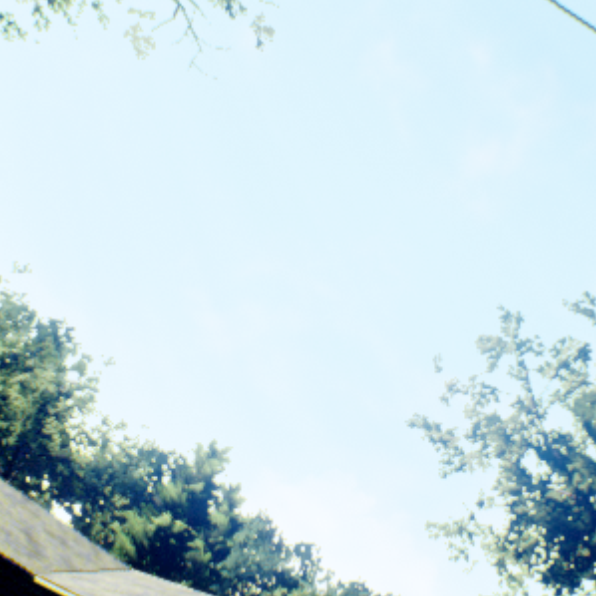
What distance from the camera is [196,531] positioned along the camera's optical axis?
64.3 meters

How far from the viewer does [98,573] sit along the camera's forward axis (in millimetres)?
23196

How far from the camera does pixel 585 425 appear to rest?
22.5m

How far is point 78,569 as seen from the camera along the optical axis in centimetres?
2254

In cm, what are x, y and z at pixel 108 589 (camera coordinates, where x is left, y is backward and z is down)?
(552, -1892, 852)

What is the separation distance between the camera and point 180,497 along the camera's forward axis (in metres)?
63.4

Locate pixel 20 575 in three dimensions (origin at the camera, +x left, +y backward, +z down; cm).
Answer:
(867, -2033, 869)

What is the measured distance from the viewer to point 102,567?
24757 millimetres

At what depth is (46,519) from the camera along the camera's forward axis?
24.8 m

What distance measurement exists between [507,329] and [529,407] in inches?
120

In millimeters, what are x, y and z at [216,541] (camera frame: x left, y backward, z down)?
(8815, -69948, 26419)

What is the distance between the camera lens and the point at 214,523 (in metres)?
64.2

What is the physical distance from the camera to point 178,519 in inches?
2443
